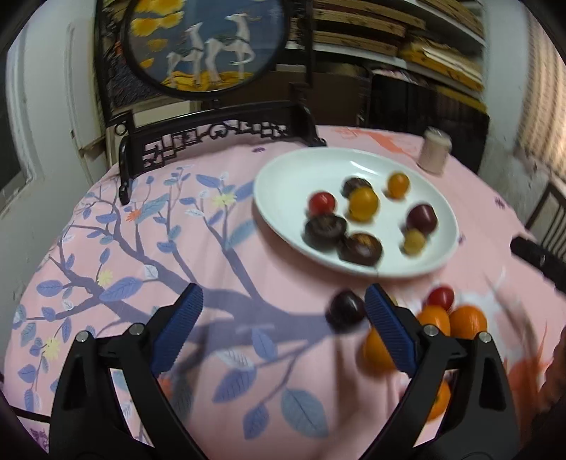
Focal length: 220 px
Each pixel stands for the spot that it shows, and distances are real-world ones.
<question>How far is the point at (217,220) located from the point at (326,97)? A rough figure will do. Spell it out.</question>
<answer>One thousand thirteen millimetres.</answer>
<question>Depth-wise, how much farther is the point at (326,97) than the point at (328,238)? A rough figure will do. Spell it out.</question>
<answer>Seven hundred seventy-five millimetres.</answer>
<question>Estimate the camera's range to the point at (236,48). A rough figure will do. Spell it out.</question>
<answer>Two hundred eighty-three millimetres.</answer>
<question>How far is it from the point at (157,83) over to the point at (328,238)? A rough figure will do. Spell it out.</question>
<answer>Three hundred forty-eight millimetres.</answer>
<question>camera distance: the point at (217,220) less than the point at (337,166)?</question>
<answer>Yep.</answer>
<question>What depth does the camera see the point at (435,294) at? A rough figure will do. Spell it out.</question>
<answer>One hundred fifty millimetres.</answer>
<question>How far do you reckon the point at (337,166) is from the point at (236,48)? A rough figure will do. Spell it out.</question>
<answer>Two hundred seventy-eight millimetres.</answer>
